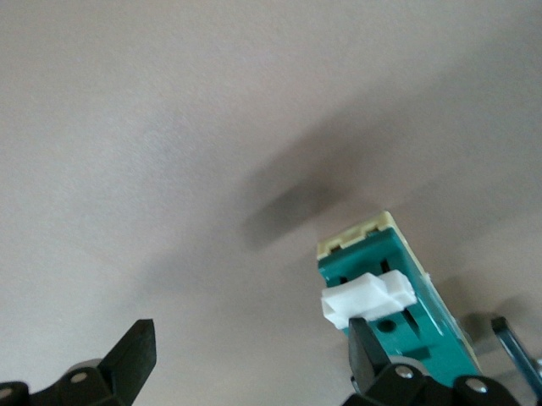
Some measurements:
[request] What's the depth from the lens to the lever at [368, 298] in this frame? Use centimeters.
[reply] 14.2 cm.
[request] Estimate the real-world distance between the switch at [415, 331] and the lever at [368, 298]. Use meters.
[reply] 0.031 m.
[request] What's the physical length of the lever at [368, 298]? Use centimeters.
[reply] 4.1 cm.
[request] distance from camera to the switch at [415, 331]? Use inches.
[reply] 5.9 in.
